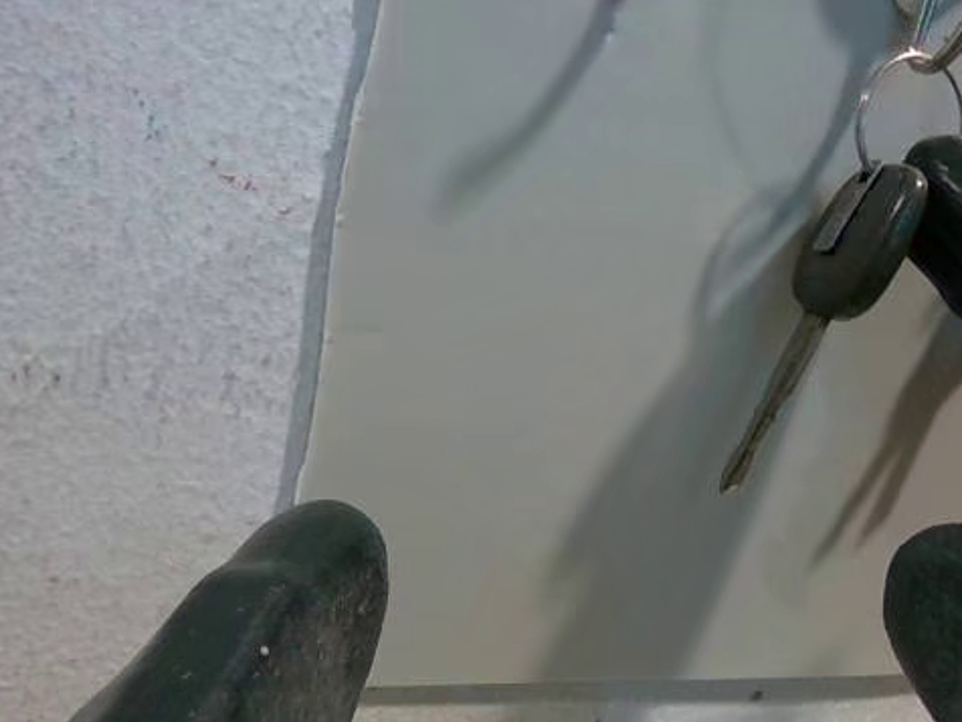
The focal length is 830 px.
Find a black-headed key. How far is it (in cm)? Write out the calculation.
Pixel: (851, 257)
Edge pixels: (722, 483), (903, 165)
Span in pixels = sqrt((903 - 722)^2 + (483 - 165)^2) = 366 px
True span: about 8.4 cm
Distance = focal length * true span / span in pixels = 830 * 8.4 / 366 = 19.0 cm
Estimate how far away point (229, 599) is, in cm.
7.1
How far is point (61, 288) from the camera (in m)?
0.147
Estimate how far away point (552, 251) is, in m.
0.173
